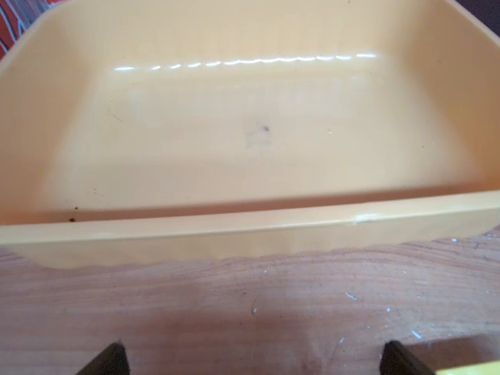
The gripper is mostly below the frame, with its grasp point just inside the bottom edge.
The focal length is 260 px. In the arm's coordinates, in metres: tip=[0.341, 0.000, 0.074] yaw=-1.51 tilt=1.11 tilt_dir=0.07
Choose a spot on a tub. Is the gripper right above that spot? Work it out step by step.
Tub: at (238, 149)
Where the gripper would land: (254, 374)
Error right in the picture ≈ -0.011 m
Error up in the picture ≈ 0.153 m
Picture right, in the arm's axes = (cos(yaw), sin(yaw)) = (cos(-1.51), sin(-1.51)) = (0.061, -0.998)
Picture up, in the arm's axes = (-sin(yaw), cos(yaw)) = (0.998, 0.061)
Move = error right × picture right + error up × picture up = -0.011 × (0.061, -0.998) + 0.153 × (0.998, 0.061) = (0.152, 0.020) m
New position = tip + move = (0.341, 0.000) + (0.152, 0.020) = (0.493, 0.020) m
Distance to move = √(0.152² + 0.020²) = 0.153 m
Lined up (within 0.02 m)? 0.153 ≥ 0.02, so no
